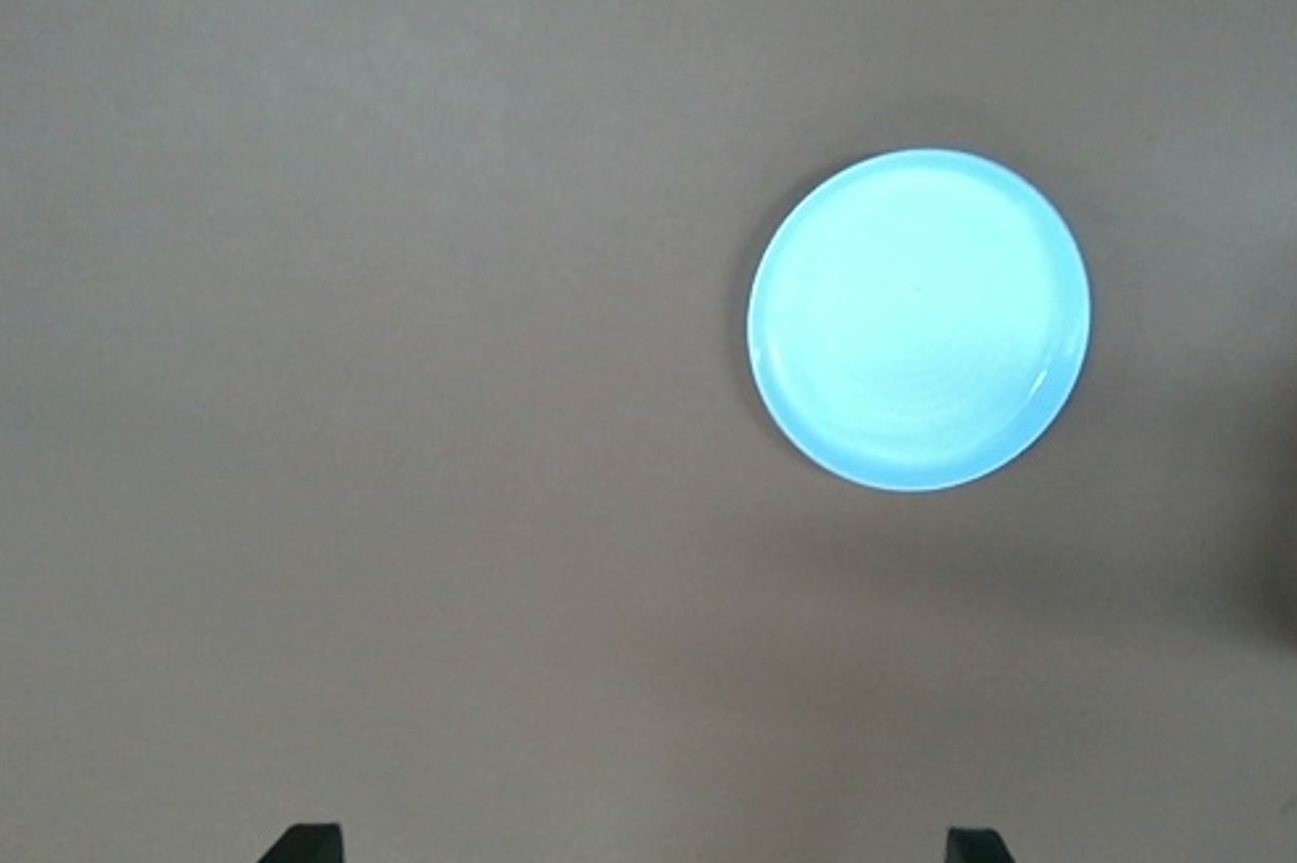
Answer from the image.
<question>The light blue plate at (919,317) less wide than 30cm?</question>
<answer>yes</answer>
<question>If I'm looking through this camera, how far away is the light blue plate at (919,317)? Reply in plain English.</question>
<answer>Depth: 57.0cm.</answer>
